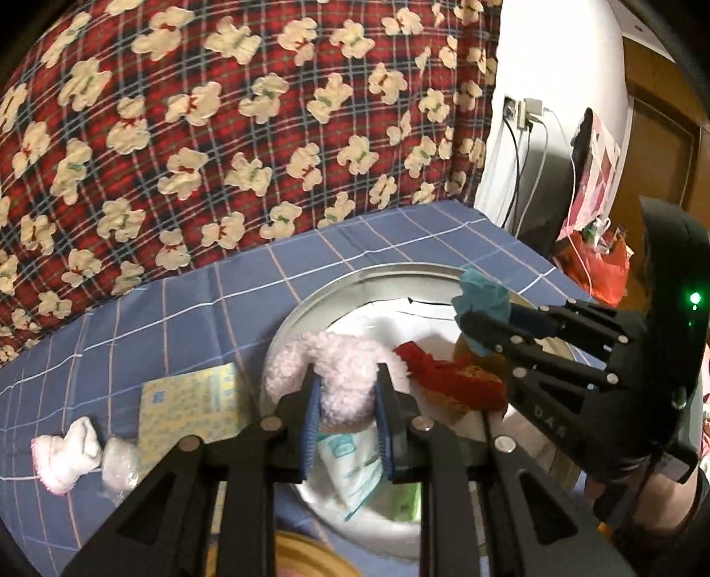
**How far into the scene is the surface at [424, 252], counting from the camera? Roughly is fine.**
approximately 41 cm

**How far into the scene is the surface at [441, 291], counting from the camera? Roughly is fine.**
approximately 29 cm

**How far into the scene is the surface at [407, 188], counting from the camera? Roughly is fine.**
approximately 51 cm

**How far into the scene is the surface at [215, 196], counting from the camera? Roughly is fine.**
approximately 33 cm

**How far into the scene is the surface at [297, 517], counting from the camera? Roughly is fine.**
approximately 15 cm

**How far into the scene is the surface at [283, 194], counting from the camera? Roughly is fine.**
approximately 40 cm

